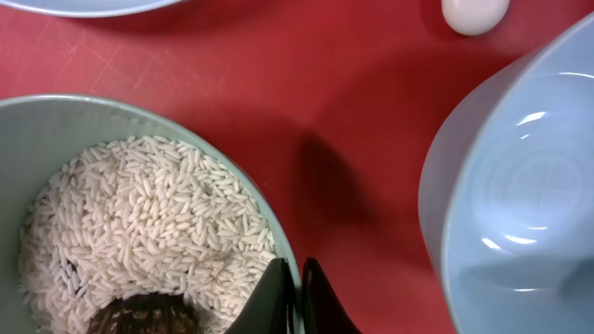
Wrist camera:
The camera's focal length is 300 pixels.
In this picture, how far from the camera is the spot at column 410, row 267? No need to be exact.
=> 13 cm
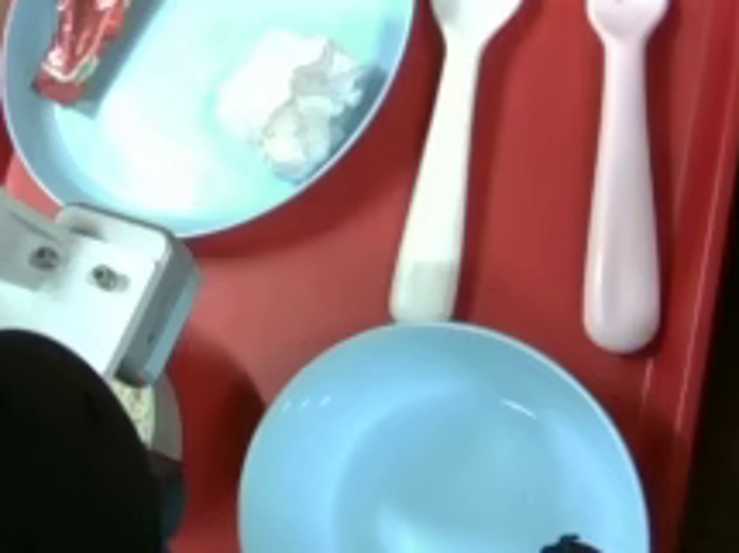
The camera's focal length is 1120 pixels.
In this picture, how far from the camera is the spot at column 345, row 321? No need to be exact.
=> 42 cm
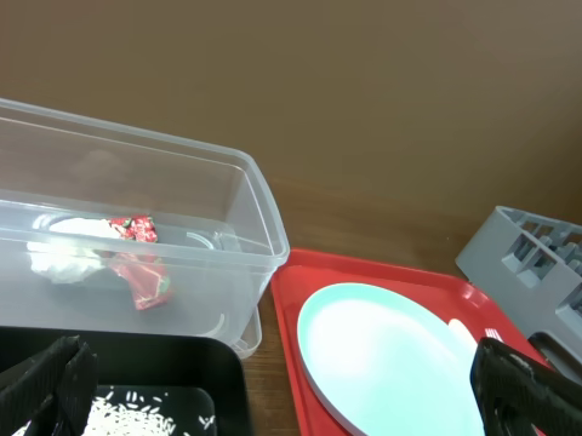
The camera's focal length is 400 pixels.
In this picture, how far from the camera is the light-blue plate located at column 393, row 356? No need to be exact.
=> 37 cm
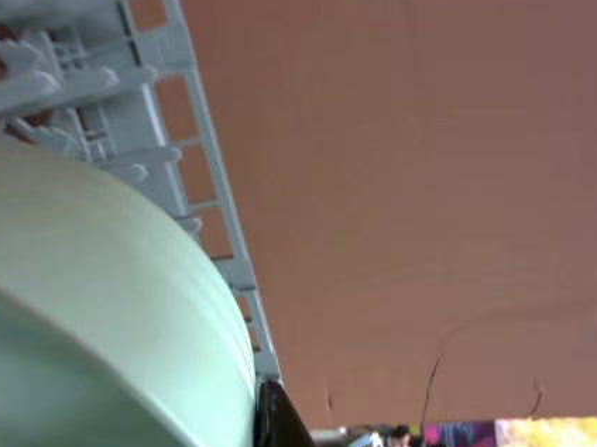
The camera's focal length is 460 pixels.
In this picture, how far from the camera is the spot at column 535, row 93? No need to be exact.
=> 41 cm
